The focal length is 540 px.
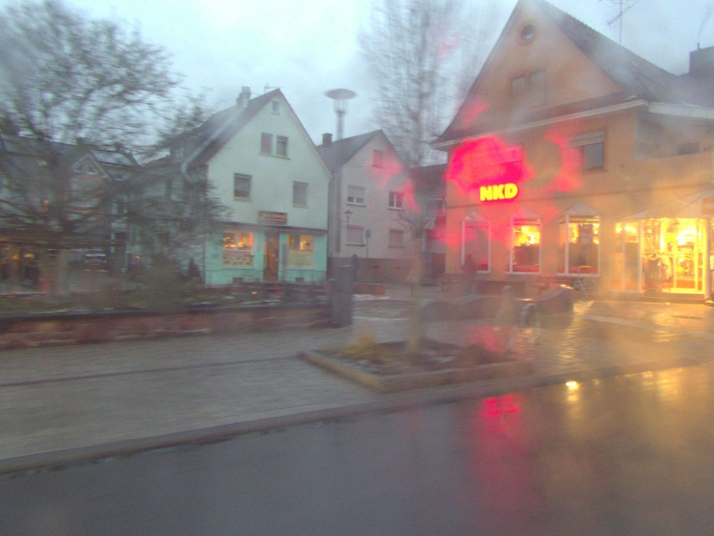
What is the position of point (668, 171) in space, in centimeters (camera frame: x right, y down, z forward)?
(1121, -338, 1986)

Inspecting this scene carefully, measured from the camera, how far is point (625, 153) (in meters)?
21.0

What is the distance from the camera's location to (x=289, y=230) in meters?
32.2

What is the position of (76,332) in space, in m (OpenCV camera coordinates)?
(-4.44, 0.98, 8.32)

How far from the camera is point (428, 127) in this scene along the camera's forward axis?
24.3ft

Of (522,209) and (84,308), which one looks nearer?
(84,308)

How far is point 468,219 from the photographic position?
84.3ft

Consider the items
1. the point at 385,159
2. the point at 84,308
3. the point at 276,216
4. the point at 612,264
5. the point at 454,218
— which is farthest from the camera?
the point at 276,216

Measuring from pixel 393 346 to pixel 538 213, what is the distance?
56.9 ft

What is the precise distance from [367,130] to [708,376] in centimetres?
1754

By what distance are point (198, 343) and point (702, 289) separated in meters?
17.9

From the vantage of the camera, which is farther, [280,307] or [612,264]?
[612,264]

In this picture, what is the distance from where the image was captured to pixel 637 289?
20.0 m

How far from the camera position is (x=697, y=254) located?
21.2m

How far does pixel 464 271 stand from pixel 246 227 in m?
13.7

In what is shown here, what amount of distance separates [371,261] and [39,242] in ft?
90.0

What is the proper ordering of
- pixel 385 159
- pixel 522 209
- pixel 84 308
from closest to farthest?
pixel 385 159, pixel 84 308, pixel 522 209

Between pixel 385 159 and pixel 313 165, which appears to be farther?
pixel 313 165

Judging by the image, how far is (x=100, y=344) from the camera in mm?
8154

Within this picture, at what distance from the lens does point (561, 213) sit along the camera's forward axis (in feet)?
76.3

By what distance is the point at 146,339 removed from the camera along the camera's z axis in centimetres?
869

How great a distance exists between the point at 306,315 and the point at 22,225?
18.1 ft

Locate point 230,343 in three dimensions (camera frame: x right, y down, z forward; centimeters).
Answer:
(-200, 113, 842)
